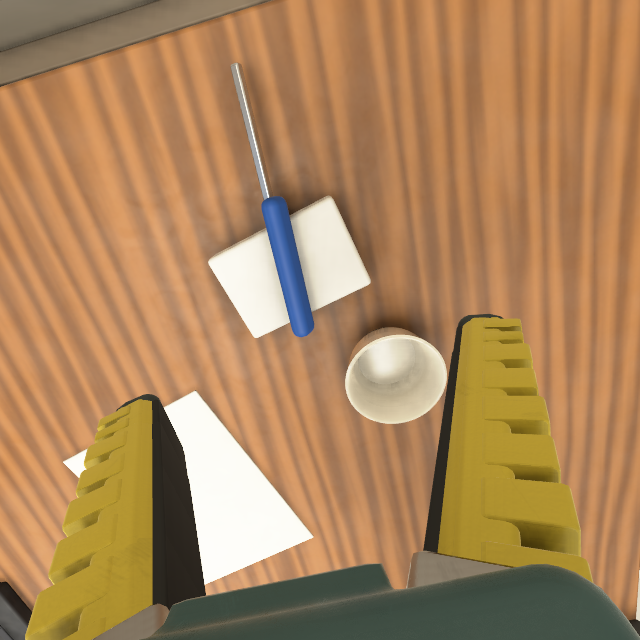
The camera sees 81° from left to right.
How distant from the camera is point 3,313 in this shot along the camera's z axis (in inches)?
15.43

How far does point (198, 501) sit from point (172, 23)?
987 mm

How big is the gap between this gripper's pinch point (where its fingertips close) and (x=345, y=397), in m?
0.309

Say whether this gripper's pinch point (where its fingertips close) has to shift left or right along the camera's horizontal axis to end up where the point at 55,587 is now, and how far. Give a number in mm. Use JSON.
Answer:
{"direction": "left", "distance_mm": 45}

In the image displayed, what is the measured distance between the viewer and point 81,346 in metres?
0.407

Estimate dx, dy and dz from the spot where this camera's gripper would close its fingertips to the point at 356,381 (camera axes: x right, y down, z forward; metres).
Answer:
(0.042, 0.041, 0.267)

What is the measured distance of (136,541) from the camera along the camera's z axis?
2.92 inches

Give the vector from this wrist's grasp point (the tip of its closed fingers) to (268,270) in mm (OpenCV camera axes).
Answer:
(-45, -72, 213)

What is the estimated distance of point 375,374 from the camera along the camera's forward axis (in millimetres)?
420

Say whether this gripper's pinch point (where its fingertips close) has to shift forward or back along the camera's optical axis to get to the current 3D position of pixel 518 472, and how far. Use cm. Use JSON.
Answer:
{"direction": "back", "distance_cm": 7.1}

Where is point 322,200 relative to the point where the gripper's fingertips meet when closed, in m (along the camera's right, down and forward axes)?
(0.005, -0.131, 0.194)

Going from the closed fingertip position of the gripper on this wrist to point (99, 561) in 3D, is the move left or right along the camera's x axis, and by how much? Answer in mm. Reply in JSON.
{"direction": "left", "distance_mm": 39}

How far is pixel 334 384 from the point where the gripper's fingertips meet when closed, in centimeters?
29.8

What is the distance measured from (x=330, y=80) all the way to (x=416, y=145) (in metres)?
0.094

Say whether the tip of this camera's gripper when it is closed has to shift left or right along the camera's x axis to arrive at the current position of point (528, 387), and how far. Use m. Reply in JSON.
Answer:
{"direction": "right", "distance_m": 0.050}

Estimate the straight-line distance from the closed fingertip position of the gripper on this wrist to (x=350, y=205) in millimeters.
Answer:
263

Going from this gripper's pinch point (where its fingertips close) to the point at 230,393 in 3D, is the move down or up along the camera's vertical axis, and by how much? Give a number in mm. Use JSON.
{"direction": "down", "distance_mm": 59}

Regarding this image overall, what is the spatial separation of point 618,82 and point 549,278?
0.583 feet

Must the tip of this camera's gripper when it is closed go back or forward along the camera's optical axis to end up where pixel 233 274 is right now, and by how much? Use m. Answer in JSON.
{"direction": "forward", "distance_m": 0.214}

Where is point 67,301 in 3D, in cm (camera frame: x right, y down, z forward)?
(-26.2, -1.9, 38.9)
